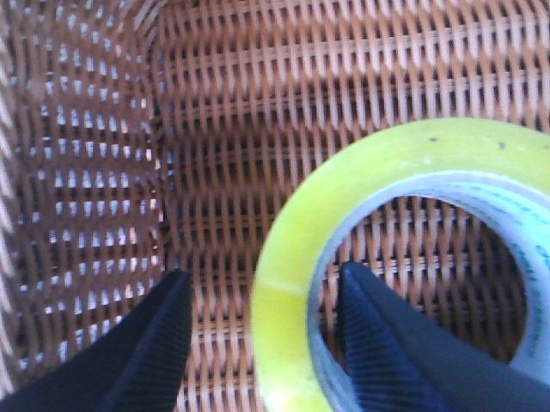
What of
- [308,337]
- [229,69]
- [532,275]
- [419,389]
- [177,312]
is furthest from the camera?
[229,69]

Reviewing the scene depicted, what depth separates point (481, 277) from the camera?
16.2 cm

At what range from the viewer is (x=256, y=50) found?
0.178 metres

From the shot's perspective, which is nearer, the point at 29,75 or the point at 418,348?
the point at 418,348

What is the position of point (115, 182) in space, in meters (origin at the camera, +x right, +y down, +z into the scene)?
(-0.062, -0.002, 0.165)

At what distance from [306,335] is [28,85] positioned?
0.118m

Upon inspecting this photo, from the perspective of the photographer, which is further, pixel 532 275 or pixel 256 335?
pixel 532 275

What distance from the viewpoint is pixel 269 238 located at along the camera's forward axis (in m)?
0.125

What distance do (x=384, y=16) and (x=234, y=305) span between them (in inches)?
5.27

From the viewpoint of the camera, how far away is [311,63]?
17.5cm

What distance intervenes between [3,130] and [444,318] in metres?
0.165

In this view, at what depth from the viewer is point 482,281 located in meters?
0.162

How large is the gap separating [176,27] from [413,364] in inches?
6.51

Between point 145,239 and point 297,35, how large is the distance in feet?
0.348

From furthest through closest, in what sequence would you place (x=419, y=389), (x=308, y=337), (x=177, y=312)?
(x=308, y=337), (x=177, y=312), (x=419, y=389)

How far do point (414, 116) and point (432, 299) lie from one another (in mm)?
71

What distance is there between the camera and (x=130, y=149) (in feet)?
0.569

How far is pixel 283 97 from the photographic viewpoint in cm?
17.6

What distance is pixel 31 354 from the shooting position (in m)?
0.127

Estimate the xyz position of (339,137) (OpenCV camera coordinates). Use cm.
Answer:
(2.6, -2.0, 17.2)

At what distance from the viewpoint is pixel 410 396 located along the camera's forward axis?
7.0 cm

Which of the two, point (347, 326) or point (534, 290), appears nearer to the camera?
point (347, 326)

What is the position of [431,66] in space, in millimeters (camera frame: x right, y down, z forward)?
(62, -48, 167)
